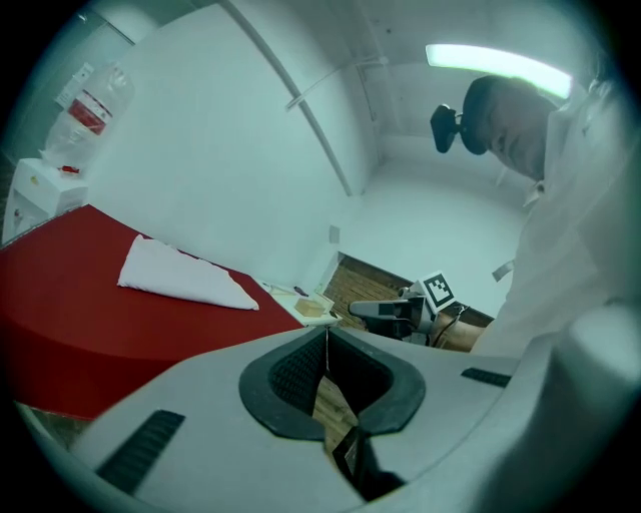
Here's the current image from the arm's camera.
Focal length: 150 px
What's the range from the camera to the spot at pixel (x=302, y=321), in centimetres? 88.7 centimetres
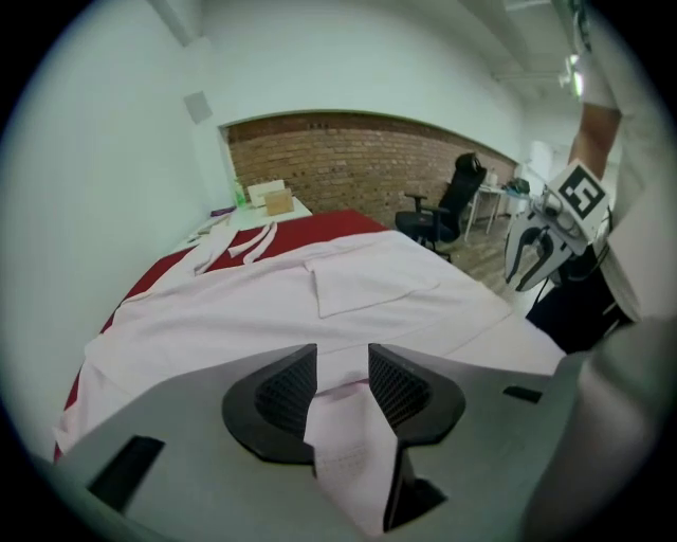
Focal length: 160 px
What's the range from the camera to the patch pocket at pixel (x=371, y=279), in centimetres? 23.0 centimetres
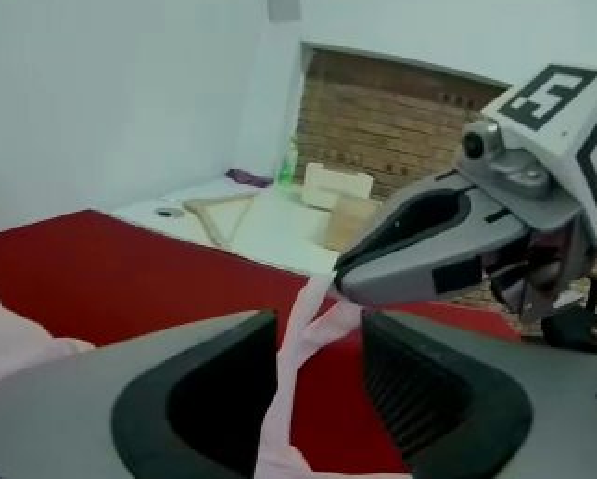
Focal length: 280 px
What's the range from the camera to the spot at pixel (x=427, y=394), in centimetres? 7.7 centimetres
